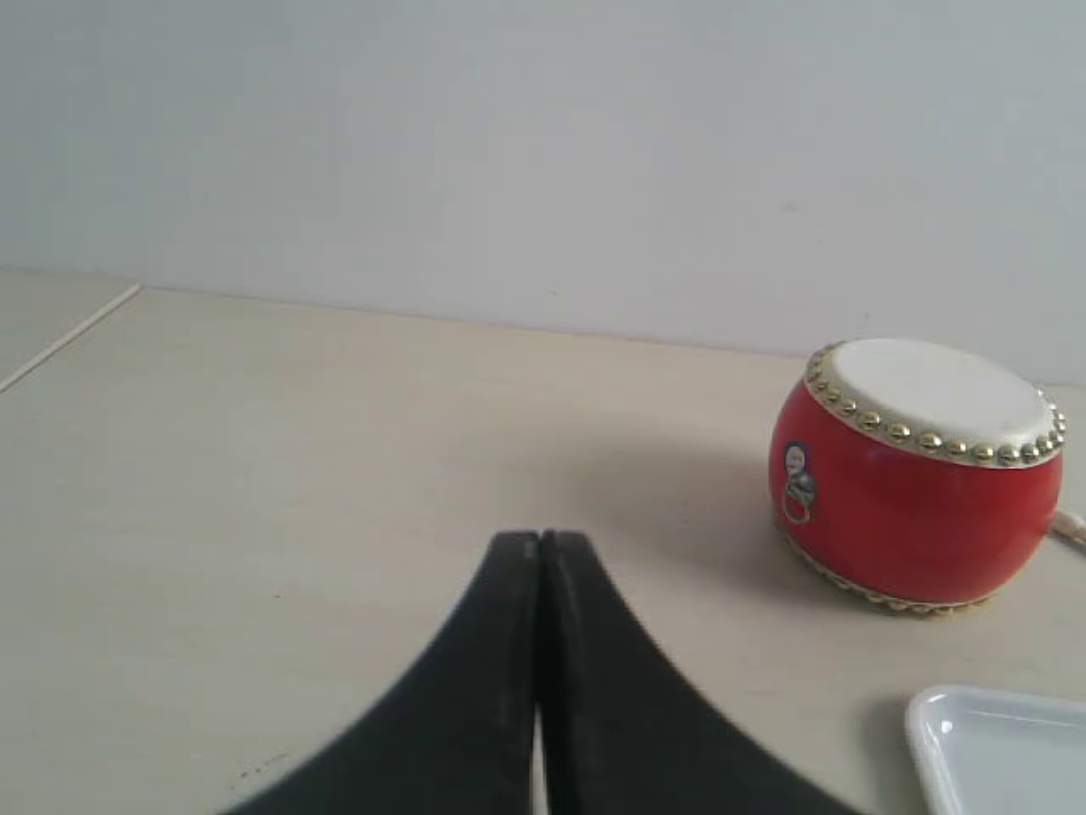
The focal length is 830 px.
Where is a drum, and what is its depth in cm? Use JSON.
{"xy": [917, 477], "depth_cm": 39.1}
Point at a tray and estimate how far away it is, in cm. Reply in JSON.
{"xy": [1002, 747], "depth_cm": 36.0}
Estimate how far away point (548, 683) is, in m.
0.096
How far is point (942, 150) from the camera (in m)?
0.628
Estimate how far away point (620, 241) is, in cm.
67.9
